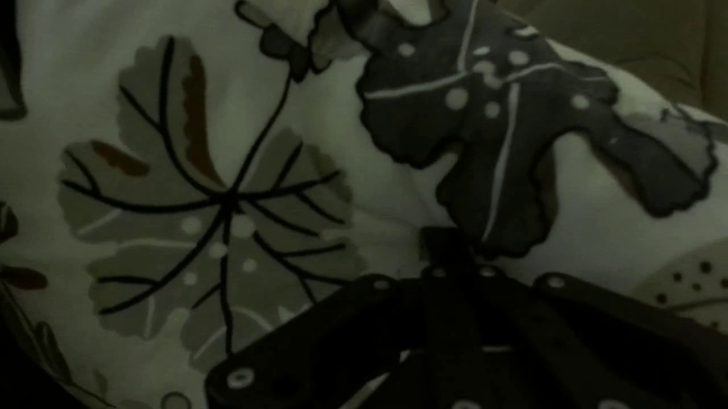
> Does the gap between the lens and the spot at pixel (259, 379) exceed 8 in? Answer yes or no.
no
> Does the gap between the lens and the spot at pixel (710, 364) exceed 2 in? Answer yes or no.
yes
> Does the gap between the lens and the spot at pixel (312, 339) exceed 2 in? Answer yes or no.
yes
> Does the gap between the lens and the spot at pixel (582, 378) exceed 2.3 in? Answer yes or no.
yes
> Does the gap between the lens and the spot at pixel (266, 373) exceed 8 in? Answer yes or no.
no
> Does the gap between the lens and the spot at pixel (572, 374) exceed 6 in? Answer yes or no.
no
